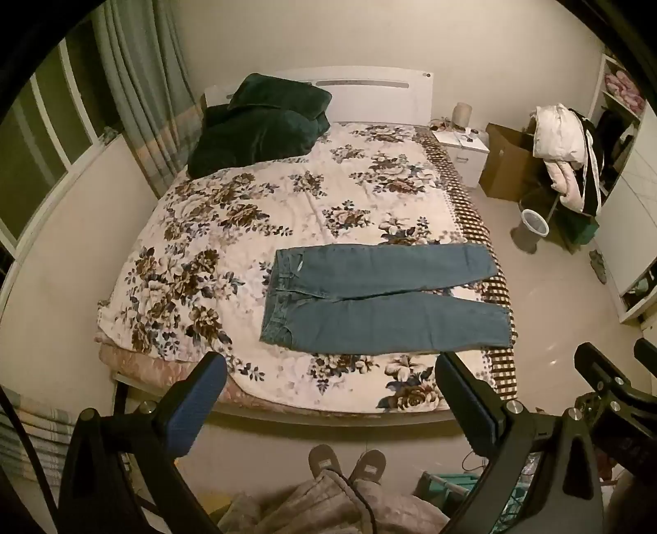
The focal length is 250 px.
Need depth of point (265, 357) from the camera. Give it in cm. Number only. 71.0
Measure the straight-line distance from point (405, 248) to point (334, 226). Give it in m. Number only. 0.284
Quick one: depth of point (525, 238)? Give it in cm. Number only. 136.7
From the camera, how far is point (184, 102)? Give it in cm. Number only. 130.2
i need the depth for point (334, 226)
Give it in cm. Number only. 96.2
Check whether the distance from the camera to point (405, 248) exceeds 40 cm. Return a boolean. true
